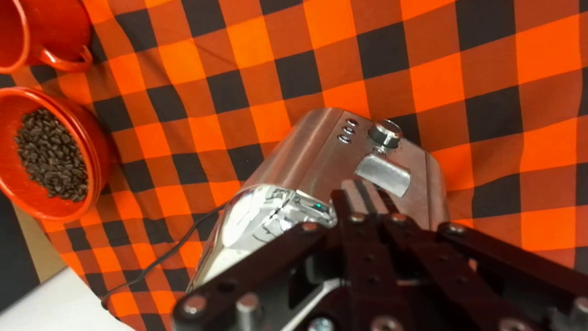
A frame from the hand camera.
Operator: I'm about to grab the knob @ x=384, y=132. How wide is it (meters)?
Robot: 0.025 m
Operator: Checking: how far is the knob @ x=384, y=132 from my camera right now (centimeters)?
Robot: 27.5 cm
